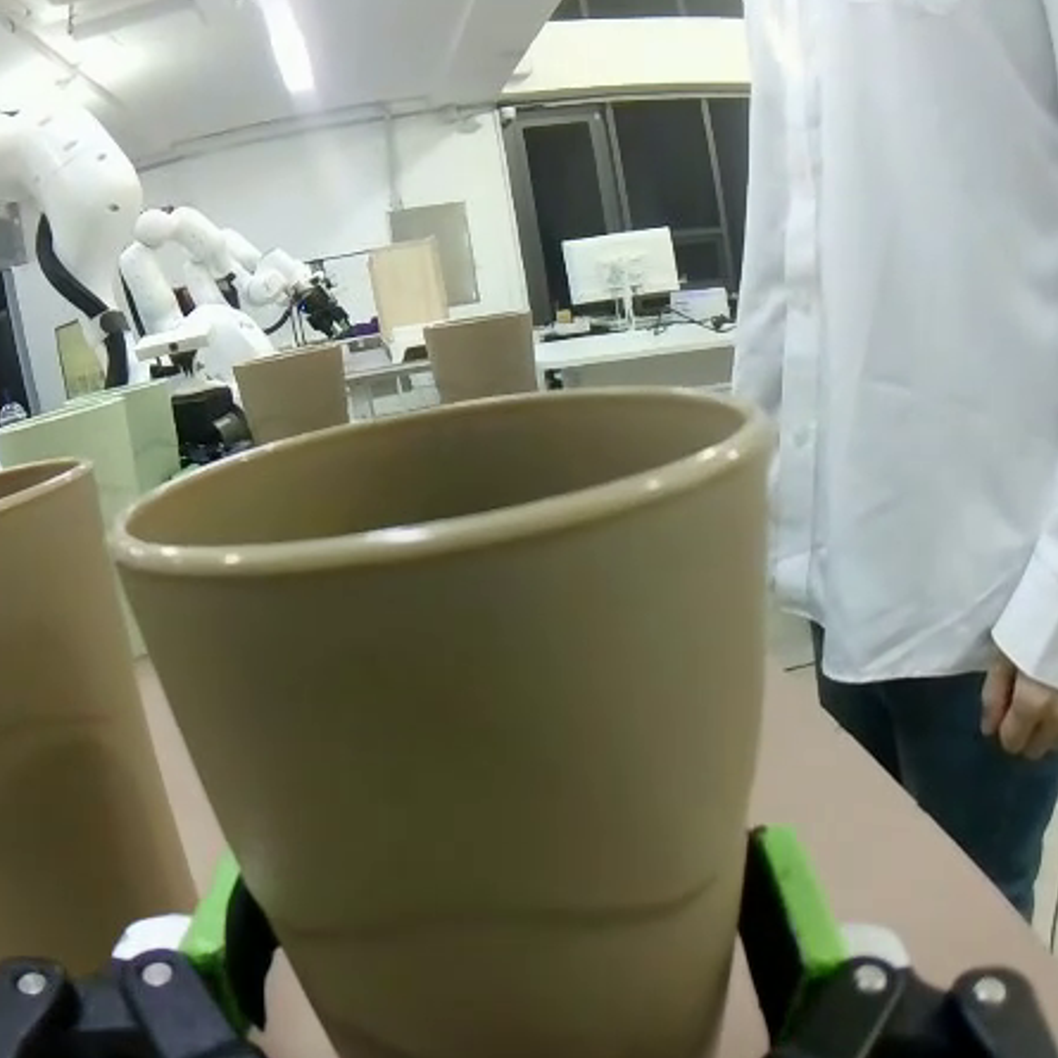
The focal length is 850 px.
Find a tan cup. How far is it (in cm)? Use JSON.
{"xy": [443, 726], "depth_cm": 6.9}
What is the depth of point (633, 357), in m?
1.850
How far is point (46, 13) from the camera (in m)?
2.722
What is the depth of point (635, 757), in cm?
7.3
